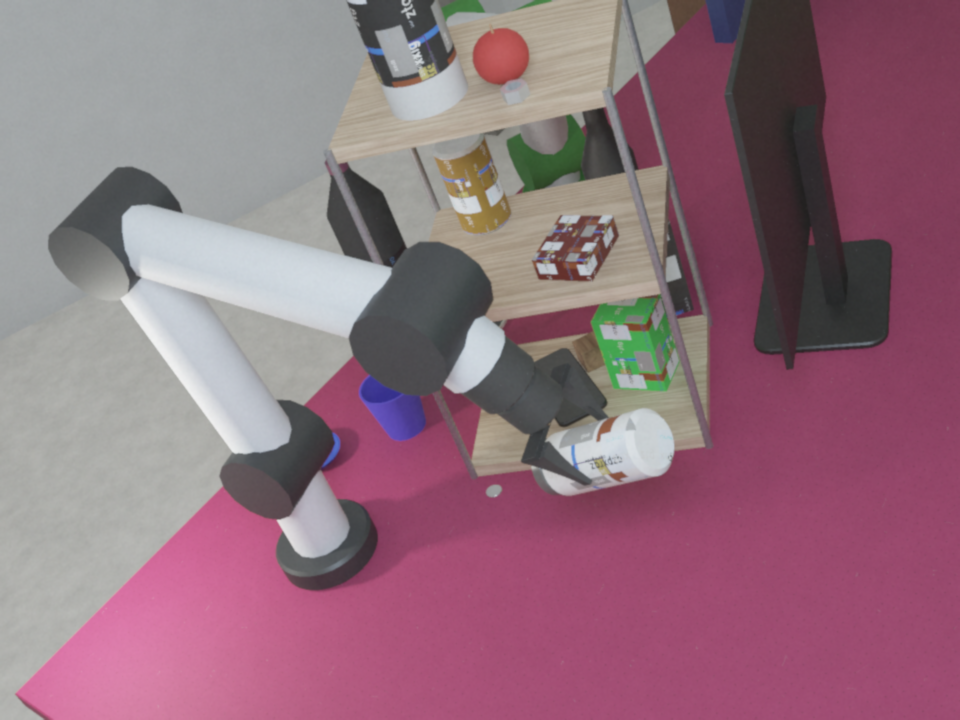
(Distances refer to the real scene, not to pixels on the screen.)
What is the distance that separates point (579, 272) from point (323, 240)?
100.04 inches

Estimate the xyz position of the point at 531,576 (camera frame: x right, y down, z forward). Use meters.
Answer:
(0.060, 0.254, 1.527)

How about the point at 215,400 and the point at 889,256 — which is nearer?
the point at 215,400

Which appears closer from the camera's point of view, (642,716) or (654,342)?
(642,716)

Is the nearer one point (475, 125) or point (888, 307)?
point (475, 125)

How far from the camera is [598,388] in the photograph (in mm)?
1705

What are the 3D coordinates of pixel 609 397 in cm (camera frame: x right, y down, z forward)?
(16.9, 4.9, 169.5)

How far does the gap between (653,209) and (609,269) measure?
0.379 ft

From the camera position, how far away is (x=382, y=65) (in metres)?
1.344

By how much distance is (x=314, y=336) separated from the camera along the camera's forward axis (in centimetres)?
355.5

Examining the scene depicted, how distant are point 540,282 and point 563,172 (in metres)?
0.584

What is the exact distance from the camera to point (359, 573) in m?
1.621

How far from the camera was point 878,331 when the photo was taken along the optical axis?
5.387 ft

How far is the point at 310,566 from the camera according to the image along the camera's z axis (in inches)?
63.23

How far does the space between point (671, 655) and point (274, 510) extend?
49.4cm

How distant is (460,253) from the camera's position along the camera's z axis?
3.923 ft

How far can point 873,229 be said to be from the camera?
5.958 feet
